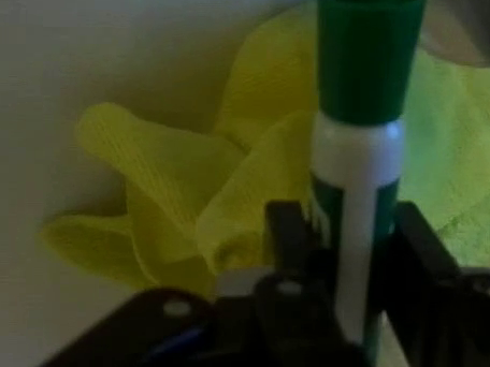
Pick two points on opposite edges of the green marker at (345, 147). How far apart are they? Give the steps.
Actual span ≈ 1.6 cm
Edge pixels: (313, 143), (402, 156)
Apparent span = √((402 − 313)² + (156 − 143)²) = 90 px
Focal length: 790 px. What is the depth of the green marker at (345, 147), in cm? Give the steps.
Depth = focal length × actual span ÷ apparent span = 790 × 1.6 ÷ 90 = 14.0 cm
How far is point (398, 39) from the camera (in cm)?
12.7
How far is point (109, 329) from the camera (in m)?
0.114
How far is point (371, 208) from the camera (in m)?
0.144
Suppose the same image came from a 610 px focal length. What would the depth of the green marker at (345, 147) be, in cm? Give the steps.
Depth = focal length × actual span ÷ apparent span = 610 × 1.6 ÷ 90 = 10.8 cm
